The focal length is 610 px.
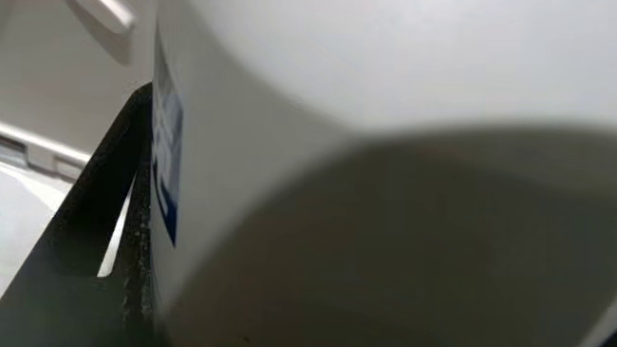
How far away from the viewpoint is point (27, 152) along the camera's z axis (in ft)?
1.382

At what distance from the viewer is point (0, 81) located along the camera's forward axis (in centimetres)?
37.2

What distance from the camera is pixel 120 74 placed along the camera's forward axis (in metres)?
0.347

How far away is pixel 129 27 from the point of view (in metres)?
0.316
